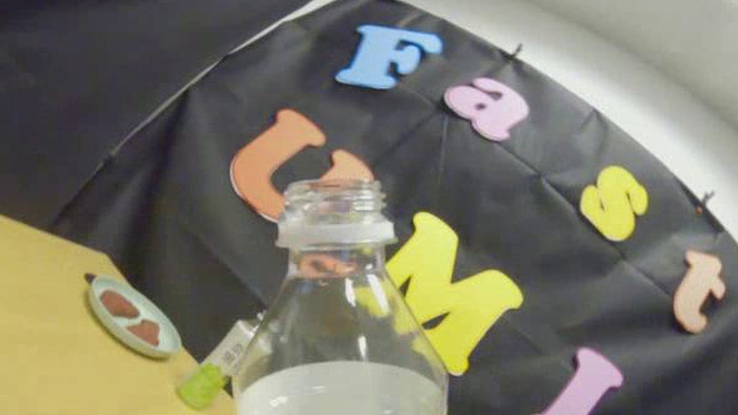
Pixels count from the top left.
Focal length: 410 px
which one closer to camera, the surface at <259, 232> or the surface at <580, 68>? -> surface at <259, 232>
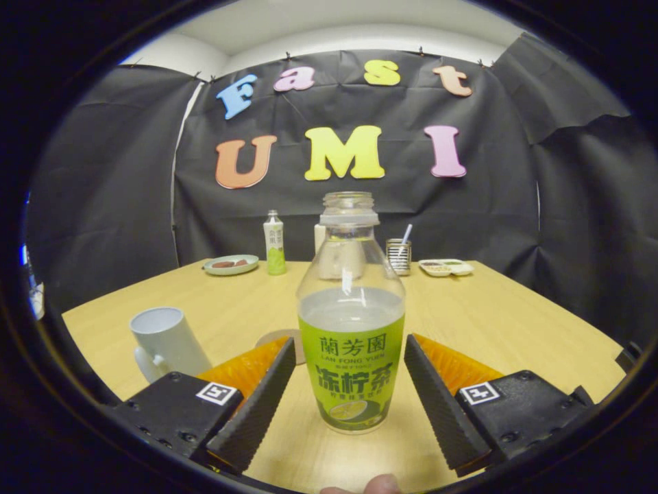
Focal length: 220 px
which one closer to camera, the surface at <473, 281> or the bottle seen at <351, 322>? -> bottle seen at <351, 322>
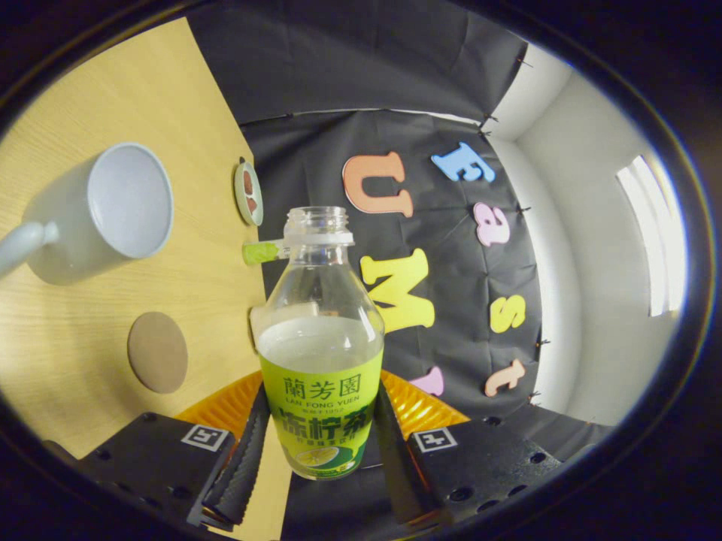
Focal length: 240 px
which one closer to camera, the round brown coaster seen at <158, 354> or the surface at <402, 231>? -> round brown coaster seen at <158, 354>
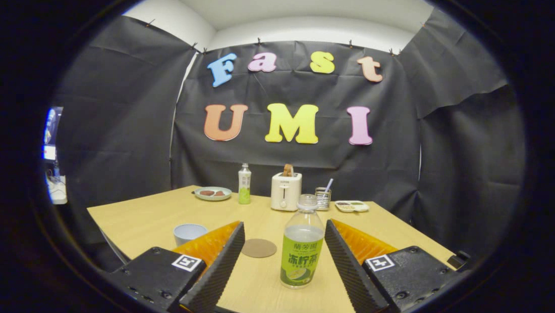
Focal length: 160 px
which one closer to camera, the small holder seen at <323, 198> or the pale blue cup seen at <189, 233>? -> pale blue cup
